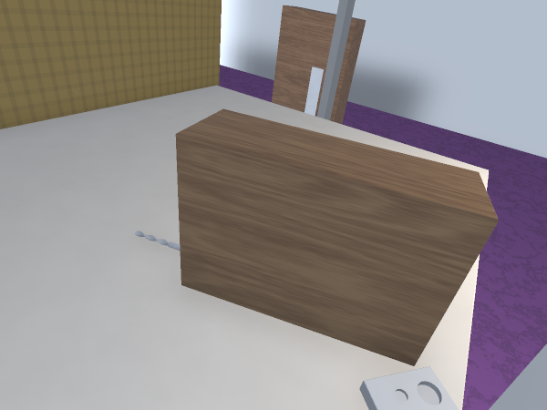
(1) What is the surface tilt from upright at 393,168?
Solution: 90°
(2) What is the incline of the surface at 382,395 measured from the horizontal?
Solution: 0°
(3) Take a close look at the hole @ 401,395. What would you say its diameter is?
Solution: 1 centimeter
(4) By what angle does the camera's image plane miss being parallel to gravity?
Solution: 32°
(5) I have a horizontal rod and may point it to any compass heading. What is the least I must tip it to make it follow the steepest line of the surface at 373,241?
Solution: 90°
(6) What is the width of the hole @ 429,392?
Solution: 2 centimeters
